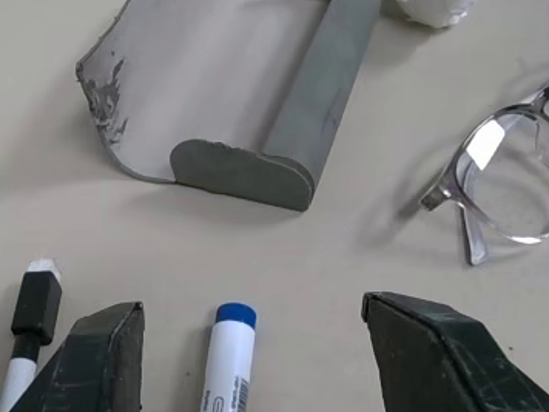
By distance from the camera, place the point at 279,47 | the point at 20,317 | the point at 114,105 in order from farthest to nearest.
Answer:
the point at 279,47 → the point at 114,105 → the point at 20,317

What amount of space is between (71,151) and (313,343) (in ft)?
0.370

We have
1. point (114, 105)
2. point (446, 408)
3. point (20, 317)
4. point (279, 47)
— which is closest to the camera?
point (446, 408)

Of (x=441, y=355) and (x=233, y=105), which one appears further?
(x=233, y=105)

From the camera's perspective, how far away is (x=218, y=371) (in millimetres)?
153

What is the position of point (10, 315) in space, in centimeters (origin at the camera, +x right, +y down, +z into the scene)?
(-8.0, 3.3, 17.5)

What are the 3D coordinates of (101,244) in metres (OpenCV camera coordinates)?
(-0.056, 0.012, 0.192)

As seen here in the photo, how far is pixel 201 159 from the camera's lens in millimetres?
192

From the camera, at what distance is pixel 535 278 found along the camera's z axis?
190 millimetres

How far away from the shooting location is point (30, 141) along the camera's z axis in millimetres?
220

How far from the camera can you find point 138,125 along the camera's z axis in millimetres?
217

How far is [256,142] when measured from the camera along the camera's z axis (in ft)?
0.731

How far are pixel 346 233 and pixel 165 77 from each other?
0.095m

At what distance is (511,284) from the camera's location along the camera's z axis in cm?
18.9

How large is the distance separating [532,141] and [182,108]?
12.6 centimetres

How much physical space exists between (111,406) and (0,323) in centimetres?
12.5

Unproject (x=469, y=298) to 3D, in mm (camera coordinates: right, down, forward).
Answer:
(57, 28, 185)

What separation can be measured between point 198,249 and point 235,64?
9.2 centimetres

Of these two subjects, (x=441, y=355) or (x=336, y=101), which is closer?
(x=441, y=355)

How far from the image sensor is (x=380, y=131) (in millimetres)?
227

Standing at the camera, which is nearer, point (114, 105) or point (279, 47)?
point (114, 105)

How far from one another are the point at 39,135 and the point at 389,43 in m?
0.144

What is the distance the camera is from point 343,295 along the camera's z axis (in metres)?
0.184
